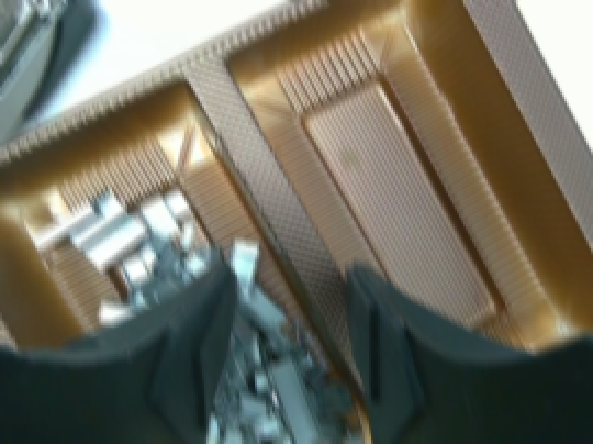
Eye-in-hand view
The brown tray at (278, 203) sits 148mm from the camera.
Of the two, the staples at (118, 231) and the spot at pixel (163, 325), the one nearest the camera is the spot at pixel (163, 325).
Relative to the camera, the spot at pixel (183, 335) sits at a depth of 84mm.
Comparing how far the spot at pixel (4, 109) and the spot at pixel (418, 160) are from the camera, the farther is the spot at pixel (418, 160).
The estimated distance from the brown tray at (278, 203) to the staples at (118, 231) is 80mm.
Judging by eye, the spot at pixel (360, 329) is 123mm from the camera.
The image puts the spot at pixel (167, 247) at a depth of 180mm.
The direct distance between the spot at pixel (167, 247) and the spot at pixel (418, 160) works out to 130mm.
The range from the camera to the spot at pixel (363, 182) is 202mm.
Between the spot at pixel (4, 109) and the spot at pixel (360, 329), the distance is 164mm.
